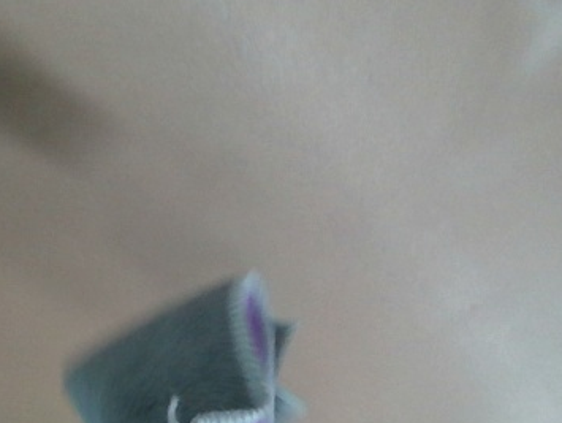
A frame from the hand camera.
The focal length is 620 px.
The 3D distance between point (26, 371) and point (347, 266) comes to 35.0cm.
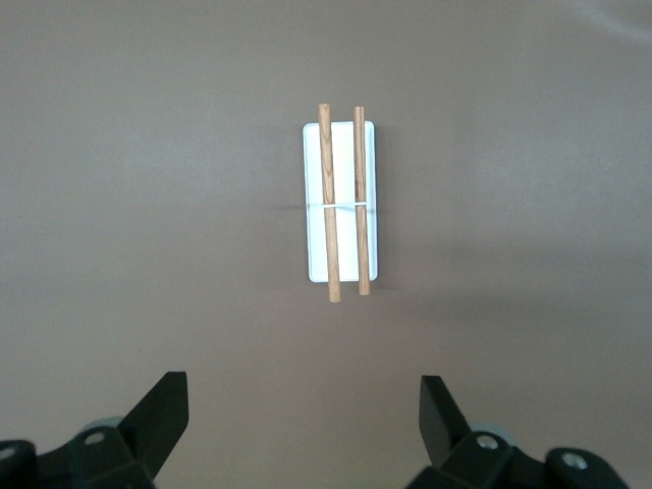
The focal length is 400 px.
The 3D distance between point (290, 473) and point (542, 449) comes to 42.3cm.
